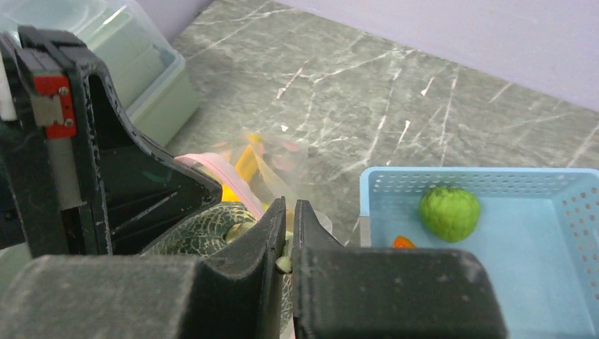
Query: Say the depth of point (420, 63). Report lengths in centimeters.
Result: 56.5 centimeters
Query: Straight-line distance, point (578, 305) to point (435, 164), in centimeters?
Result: 24.4 centimeters
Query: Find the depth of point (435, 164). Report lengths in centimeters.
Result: 47.6 centimeters
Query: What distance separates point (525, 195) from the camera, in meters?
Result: 0.433 meters
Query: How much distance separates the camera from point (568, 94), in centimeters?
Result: 50.2 centimeters
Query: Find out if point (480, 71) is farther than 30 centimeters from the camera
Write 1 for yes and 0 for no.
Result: 1
